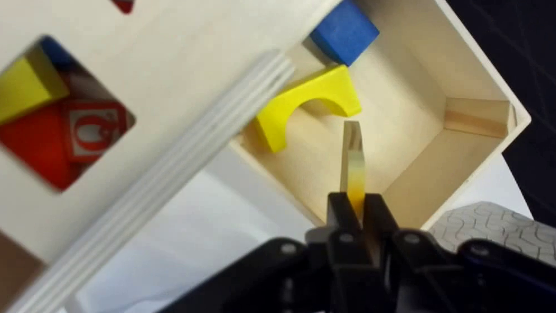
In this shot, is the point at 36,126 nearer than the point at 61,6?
No

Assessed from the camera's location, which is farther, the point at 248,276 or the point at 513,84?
the point at 513,84

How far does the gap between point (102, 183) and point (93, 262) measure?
0.024m

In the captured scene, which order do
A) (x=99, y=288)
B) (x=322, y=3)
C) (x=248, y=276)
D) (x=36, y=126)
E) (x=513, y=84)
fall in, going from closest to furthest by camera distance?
(x=248, y=276) < (x=322, y=3) < (x=36, y=126) < (x=99, y=288) < (x=513, y=84)

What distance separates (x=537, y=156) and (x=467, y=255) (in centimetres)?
138.7

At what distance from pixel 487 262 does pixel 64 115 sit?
194 mm

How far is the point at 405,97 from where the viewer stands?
0.925 feet

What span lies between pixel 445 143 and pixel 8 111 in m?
0.251

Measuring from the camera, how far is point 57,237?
125 mm

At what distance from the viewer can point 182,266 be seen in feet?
0.888

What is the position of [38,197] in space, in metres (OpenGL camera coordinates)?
(-0.071, -0.012, -0.122)

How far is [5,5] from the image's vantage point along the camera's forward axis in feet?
0.365

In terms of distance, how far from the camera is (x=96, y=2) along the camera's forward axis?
116 millimetres

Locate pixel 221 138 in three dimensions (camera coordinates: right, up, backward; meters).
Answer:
(-0.017, 0.005, -0.121)

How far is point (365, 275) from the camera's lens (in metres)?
0.100

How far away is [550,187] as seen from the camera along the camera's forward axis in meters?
1.312

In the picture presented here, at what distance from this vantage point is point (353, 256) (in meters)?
0.117

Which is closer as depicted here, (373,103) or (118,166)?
(118,166)

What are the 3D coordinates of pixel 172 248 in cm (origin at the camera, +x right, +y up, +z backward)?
(-6.9, -6.0, -26.7)

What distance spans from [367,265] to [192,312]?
1.82 inches

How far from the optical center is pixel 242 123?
0.122 meters

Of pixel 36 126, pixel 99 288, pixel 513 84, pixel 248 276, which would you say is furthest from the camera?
pixel 513 84
